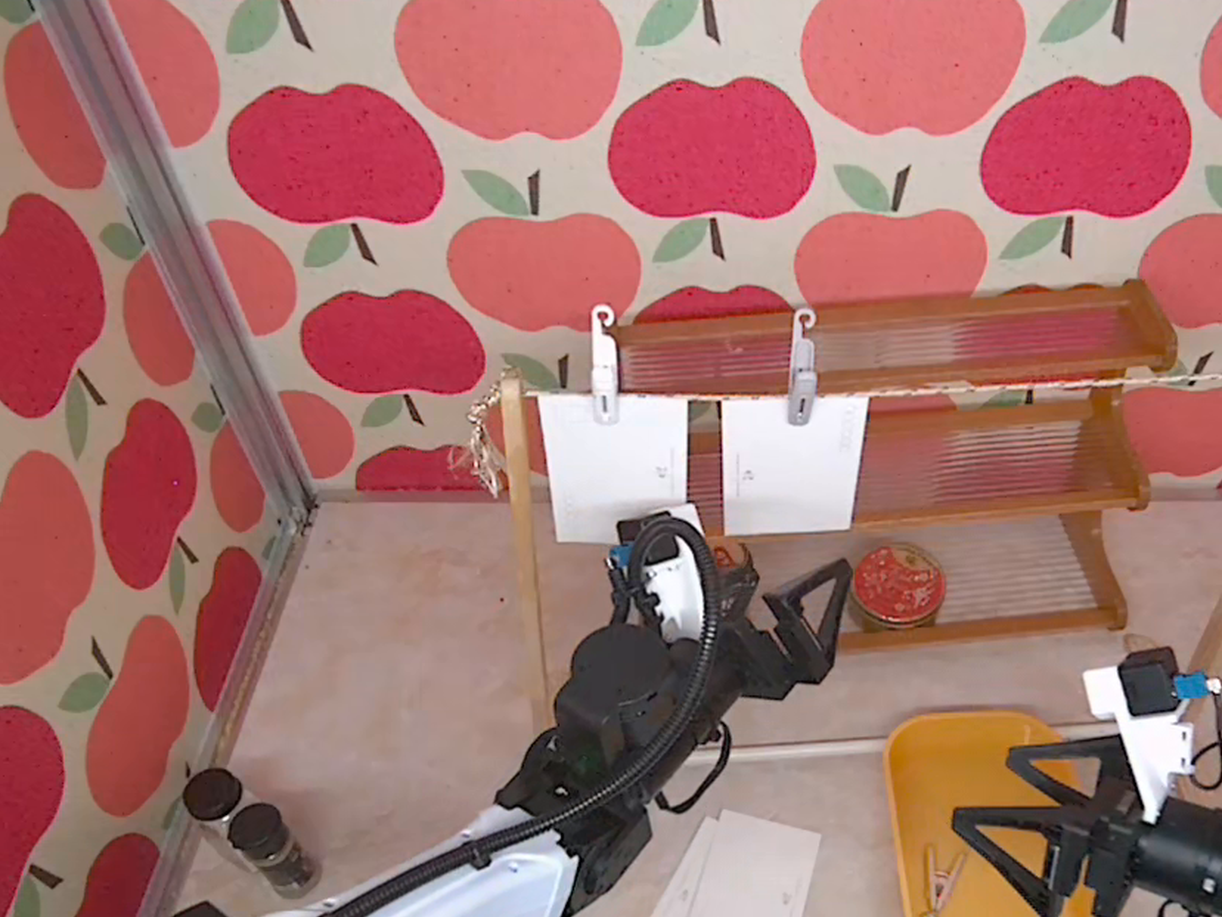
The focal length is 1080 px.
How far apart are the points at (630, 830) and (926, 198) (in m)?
0.680
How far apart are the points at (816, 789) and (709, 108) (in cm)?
61.9
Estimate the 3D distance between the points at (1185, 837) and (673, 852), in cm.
47.6
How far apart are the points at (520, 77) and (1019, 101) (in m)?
0.433
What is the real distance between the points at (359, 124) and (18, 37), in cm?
24.7
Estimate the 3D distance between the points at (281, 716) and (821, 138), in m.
0.755
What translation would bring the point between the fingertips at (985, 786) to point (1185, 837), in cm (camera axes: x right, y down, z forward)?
9.4, 1.4, -8.3
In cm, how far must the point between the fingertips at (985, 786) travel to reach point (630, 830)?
22.4
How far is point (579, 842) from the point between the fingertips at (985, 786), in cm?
25.7
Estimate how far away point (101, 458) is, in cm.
91.5
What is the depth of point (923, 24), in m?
0.897
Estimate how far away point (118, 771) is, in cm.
88.9
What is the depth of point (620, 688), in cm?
60.9
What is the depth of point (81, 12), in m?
0.843
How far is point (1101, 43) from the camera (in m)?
0.905
